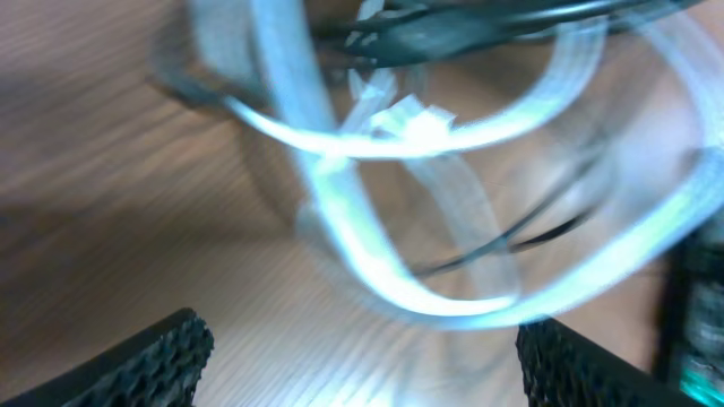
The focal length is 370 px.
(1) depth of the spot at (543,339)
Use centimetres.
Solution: 8.6
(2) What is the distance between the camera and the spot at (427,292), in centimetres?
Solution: 26.2
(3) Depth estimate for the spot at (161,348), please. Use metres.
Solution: 0.078
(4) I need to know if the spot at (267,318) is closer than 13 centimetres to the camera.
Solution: nope
